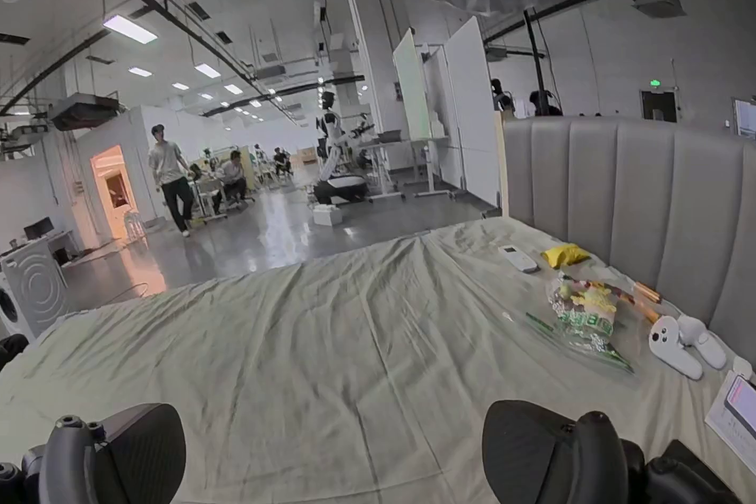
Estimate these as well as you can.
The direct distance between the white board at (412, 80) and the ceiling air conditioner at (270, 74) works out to 475 cm.
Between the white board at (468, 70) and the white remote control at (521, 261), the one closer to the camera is the white remote control.
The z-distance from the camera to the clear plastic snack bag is 39 cm.
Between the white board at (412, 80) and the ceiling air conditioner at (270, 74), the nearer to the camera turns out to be the white board.
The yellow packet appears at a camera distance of 59 cm.
